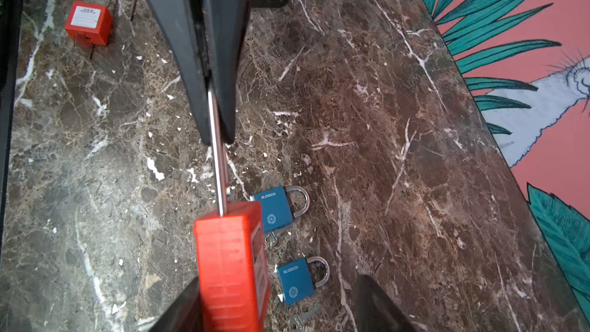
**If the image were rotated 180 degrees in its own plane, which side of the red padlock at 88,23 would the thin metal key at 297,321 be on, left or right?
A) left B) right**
A

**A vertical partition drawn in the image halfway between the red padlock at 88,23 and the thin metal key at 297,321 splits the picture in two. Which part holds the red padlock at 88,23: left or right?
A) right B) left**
B

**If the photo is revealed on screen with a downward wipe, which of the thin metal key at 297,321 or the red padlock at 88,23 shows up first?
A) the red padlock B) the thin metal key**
A

